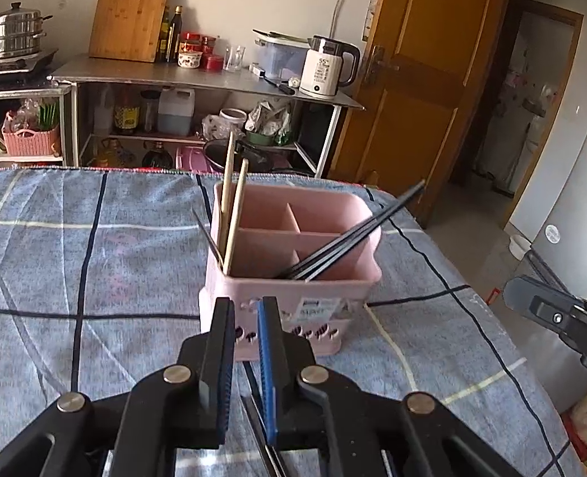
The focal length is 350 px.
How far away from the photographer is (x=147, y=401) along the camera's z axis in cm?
6.6

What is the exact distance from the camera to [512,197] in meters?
3.459

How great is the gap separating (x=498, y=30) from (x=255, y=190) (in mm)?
1916

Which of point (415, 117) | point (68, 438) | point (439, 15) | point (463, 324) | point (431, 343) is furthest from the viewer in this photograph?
point (415, 117)

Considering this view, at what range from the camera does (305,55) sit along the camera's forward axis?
1313mm

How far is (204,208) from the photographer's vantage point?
499 mm

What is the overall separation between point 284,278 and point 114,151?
143.1 cm

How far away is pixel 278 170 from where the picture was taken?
4.741 ft

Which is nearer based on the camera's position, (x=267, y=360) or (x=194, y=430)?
(x=194, y=430)

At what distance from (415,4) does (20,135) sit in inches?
66.56

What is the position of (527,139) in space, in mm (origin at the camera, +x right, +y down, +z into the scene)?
(2731, -1062, 3164)

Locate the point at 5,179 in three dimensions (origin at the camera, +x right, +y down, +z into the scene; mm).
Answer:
(-462, -90, 407)

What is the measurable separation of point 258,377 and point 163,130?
1387mm

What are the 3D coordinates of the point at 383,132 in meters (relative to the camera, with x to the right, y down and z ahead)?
(0.444, -0.503, 1.567)

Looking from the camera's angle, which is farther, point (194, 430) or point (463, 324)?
point (463, 324)

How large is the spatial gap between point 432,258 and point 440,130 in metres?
1.397

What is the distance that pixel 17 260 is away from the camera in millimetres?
310

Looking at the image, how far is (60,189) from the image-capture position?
43.3 cm

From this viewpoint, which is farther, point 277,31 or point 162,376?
point 277,31

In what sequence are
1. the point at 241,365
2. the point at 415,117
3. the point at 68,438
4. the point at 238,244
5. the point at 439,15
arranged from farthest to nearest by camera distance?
the point at 415,117 → the point at 439,15 → the point at 241,365 → the point at 238,244 → the point at 68,438

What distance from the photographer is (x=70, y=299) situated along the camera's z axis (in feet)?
0.989

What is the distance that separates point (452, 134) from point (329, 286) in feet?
5.857

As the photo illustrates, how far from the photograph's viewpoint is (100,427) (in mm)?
61
